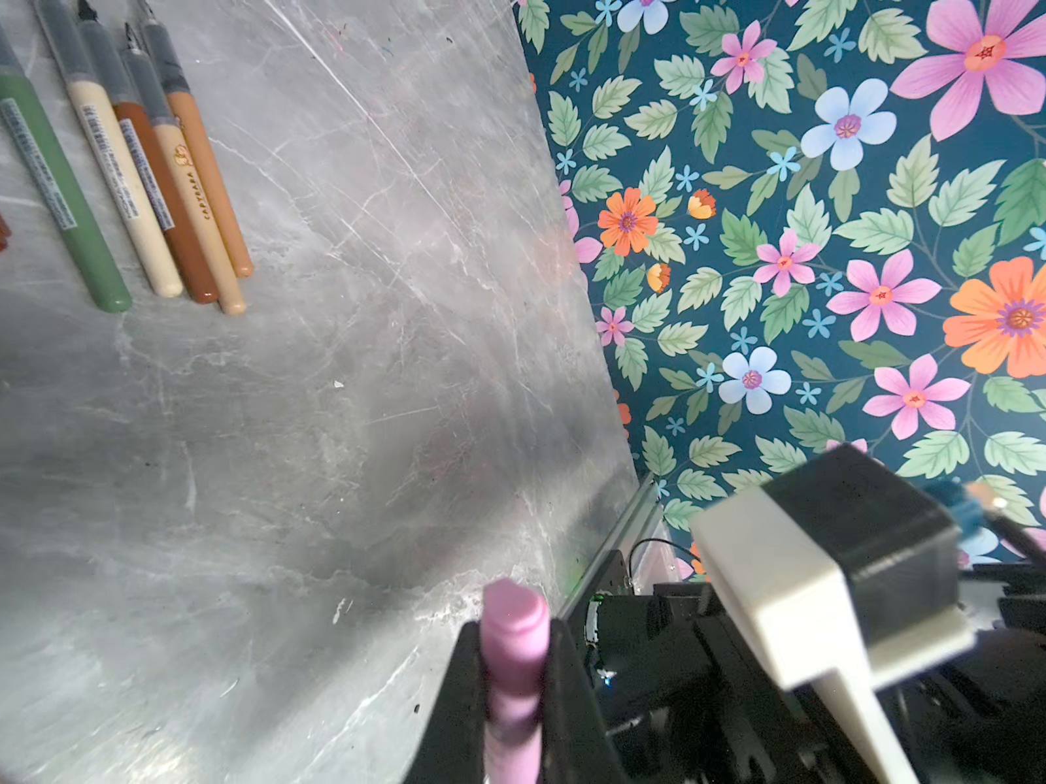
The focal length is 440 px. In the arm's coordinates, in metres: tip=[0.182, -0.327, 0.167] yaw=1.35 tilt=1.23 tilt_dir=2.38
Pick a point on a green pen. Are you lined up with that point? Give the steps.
Green pen: at (10, 88)
Spot straight below the gripper: (183, 647)
Offset right in the picture ≈ -0.112 m
Offset up in the picture ≈ 0.167 m
Picture right, in the arm's axes = (cos(yaw), sin(yaw)) = (cos(1.35), sin(1.35)) = (0.219, 0.976)
Picture up, in the arm's axes = (-sin(yaw), cos(yaw)) = (-0.976, 0.219)
Move = offset right · picture right + offset up · picture up = -0.112 · (0.219, 0.976) + 0.167 · (-0.976, 0.219) = (-0.188, -0.073) m
New position = tip + move = (0.182, -0.327) + (-0.188, -0.073) = (-0.006, -0.400) m
Length of the move = √((-0.188)² + (-0.073)²) = 0.202 m
Lined up (within 0.02 m)? 0.202 ≥ 0.02, so no
